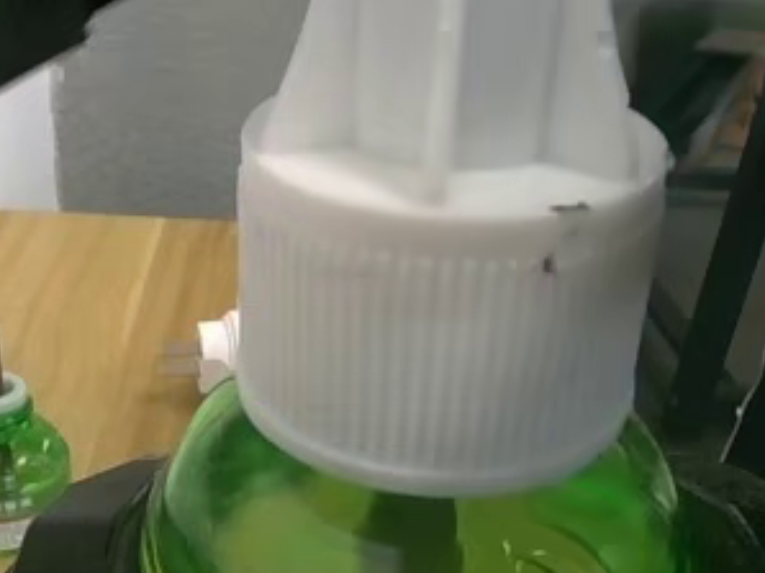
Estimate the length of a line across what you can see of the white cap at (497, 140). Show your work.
True size ≈ 2.5 cm
Endpoints: (245, 140), (661, 140)
Size in pixels = 661 − 245 = 416 px
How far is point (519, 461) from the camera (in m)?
0.061
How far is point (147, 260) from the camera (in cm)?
54.3
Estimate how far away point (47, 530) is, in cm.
7.7
